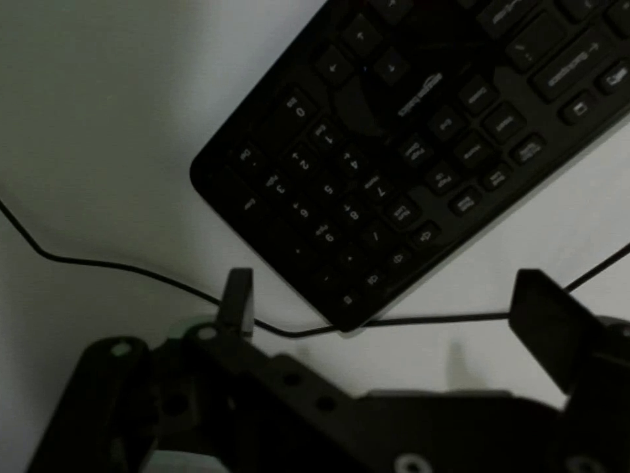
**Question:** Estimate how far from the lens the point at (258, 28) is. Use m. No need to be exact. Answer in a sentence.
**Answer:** It's about 0.25m away.

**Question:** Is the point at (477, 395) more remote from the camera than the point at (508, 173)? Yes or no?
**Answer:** No

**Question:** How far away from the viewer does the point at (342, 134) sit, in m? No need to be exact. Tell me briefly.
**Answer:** Somewhere near 0.25m.

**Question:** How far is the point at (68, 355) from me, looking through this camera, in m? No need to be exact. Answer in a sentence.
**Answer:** The point at (68, 355) sits about 0.35m away.

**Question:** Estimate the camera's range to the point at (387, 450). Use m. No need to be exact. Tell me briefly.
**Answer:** Estimated at 0.07m.

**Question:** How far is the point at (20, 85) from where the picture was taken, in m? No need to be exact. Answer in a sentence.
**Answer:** It's about 0.27m away.

